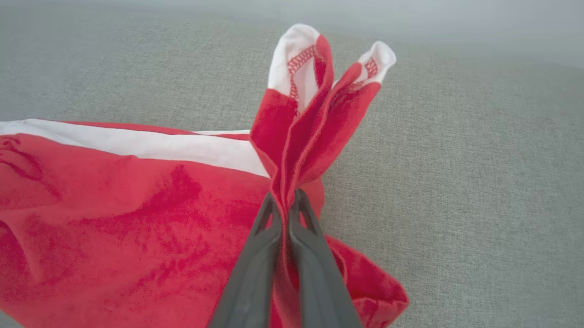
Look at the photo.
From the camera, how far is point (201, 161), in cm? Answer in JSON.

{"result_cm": 18.8}

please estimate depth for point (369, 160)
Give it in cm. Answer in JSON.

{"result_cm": 19.6}

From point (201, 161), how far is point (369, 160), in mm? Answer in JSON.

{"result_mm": 126}

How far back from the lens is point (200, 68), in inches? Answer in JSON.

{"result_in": 9.5}

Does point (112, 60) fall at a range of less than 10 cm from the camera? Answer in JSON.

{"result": false}

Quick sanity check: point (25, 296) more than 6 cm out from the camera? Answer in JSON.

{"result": true}

